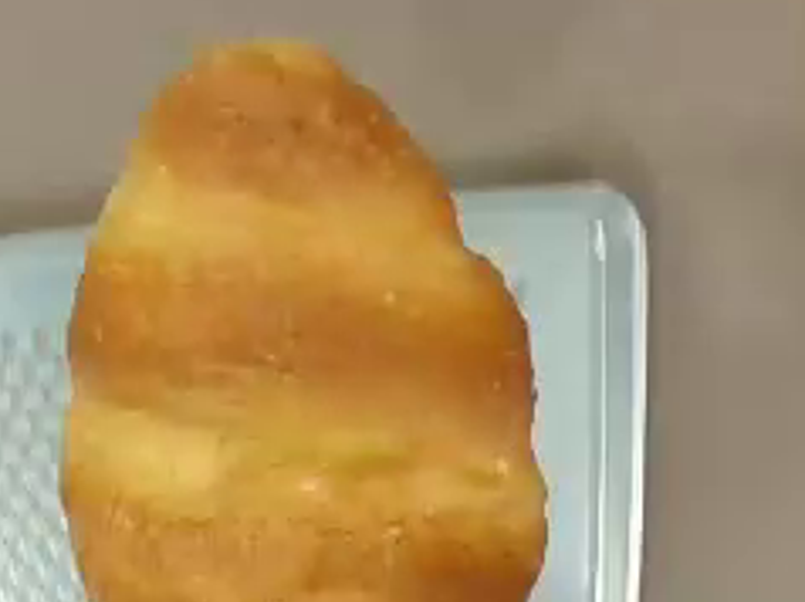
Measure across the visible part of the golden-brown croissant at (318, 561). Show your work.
Physical span ~ 4.3 cm
Edge pixels: (86, 588), (546, 536)
Span in pixels = sqrt((546 - 86)**2 + (588 - 536)**2) = 463 px
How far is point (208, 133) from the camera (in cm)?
10.8
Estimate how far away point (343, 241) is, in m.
0.11
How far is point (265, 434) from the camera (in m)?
0.10
